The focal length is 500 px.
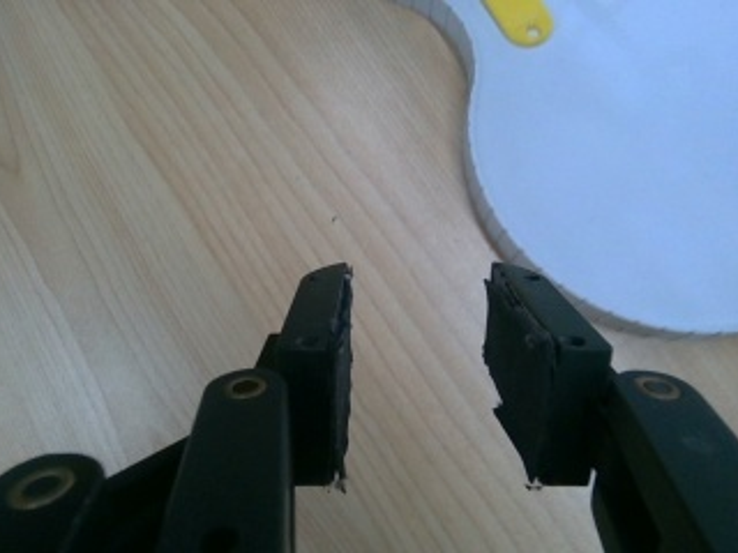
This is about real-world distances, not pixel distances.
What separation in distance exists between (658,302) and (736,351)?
41 millimetres

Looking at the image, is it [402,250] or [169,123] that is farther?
[169,123]

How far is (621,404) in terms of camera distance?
6.8 cm

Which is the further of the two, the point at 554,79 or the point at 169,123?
the point at 169,123

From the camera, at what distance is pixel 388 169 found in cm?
22.1

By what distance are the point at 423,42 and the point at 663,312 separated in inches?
6.25

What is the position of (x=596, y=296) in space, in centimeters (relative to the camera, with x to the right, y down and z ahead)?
(8.6, 0.7, 18.8)

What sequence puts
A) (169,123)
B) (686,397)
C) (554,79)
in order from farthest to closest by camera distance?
(169,123) → (554,79) → (686,397)

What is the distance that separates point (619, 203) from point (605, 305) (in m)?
0.043

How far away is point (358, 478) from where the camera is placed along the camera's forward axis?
19.0cm

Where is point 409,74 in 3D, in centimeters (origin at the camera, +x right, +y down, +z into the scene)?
(1.9, -9.4, 23.2)

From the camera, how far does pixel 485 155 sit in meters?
0.206

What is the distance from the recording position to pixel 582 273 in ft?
0.625

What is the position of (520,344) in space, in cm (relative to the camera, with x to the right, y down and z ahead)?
(2.7, 1.2, 8.8)

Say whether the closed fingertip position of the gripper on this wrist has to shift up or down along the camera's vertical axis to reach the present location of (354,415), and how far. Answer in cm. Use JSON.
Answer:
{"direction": "down", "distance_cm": 4.6}

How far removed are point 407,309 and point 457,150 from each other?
7.5cm

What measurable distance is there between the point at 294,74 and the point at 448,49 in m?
0.074

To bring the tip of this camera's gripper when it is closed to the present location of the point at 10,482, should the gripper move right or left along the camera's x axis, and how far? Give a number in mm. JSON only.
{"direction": "left", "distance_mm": 51}

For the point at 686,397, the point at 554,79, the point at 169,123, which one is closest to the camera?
the point at 686,397

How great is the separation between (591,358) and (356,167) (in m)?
0.166

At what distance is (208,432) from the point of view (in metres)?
0.062

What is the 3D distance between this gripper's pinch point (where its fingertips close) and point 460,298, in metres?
0.097

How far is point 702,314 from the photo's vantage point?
0.605 feet

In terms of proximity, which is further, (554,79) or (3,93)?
(3,93)

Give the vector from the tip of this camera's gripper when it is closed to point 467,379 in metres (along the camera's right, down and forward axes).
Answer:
(0.028, 0.032, 0.085)

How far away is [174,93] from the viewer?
0.238 metres

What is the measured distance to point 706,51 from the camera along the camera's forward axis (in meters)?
0.214
